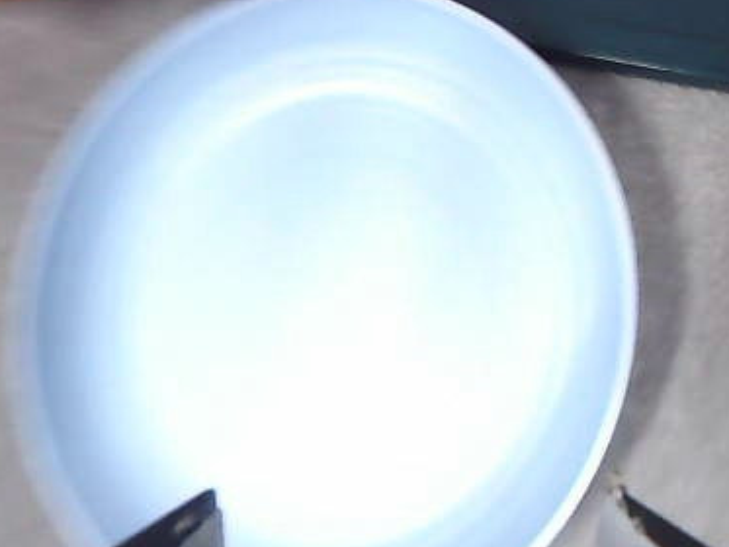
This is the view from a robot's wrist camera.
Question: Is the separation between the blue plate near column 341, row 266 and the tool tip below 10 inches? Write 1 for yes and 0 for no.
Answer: 1

